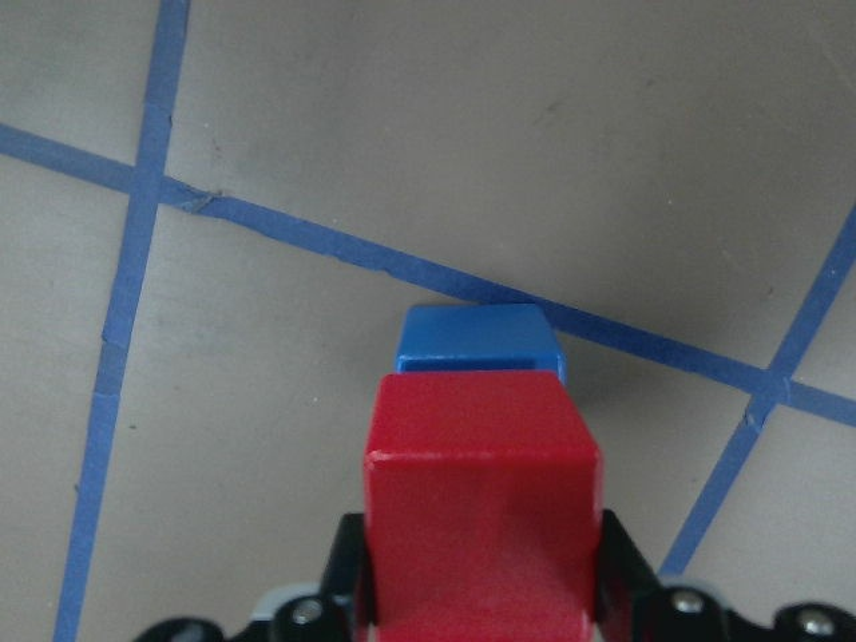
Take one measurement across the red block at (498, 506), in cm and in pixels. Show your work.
Physical span ≈ 5.0 cm
Edges: (367, 506), (601, 506)
Span in pixels = 601 - 367 = 234 px
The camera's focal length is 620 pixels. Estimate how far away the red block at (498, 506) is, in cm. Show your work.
Depth = focal length × physical span / span in pixels = 620 × 5.0 / 234 = 13.2 cm
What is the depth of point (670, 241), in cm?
21.5
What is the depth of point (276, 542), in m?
0.258
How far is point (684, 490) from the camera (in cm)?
24.5
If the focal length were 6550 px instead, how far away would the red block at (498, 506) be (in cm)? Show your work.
Depth = focal length × physical span / span in pixels = 6550 × 5.0 / 234 = 140.0 cm
